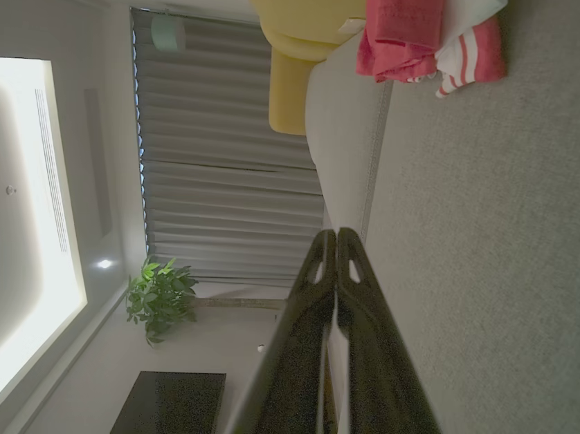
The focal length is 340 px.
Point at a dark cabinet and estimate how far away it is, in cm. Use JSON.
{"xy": [173, 403], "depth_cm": 259.7}
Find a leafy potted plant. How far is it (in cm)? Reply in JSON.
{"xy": [160, 297], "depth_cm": 333.3}
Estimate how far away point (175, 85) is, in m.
3.557
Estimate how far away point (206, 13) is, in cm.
309.4
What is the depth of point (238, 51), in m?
3.512
